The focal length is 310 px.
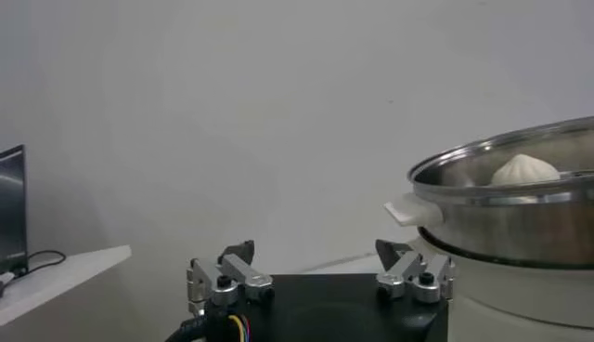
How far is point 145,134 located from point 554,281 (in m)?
0.75

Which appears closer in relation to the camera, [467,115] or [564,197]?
[564,197]

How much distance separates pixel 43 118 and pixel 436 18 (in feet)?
3.00

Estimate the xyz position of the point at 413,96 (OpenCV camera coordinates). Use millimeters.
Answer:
(245, -167, 656)

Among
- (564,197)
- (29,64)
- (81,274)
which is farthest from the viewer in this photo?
(29,64)

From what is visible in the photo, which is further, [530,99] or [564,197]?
[530,99]

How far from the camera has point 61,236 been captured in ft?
2.48

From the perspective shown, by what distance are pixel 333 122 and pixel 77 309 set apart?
810 mm

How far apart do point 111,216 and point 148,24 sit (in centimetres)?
45.3

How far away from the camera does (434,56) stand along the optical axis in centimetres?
64.1

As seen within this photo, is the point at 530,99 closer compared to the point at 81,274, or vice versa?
the point at 81,274

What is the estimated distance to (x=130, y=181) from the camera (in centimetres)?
72.1

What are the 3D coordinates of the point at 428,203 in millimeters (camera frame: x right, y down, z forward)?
(139, 32, 329)

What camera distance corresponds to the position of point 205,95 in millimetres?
680

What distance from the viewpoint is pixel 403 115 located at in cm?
66.4

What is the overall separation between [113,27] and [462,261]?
0.80 meters

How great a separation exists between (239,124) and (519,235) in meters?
0.56

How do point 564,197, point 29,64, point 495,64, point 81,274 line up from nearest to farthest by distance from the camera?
point 564,197, point 81,274, point 495,64, point 29,64

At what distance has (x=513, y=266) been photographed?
25.9 centimetres

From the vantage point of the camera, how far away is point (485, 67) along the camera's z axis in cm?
63.8

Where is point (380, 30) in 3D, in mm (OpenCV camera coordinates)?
(171, -302, 638)

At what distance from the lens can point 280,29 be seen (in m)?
0.65

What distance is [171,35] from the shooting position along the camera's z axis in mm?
664
